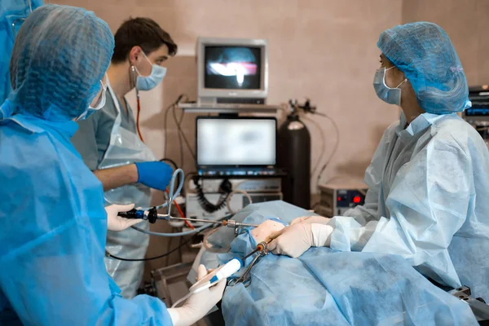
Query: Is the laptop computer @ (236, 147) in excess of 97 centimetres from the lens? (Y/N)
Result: Y
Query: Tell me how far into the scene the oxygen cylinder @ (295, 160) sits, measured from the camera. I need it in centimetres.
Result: 250.1
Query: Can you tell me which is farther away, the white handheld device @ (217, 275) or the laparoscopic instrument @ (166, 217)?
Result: laparoscopic instrument
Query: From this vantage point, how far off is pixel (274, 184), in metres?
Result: 2.338
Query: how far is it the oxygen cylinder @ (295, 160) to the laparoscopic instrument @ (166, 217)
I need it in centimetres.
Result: 117.5
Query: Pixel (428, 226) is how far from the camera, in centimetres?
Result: 123.0
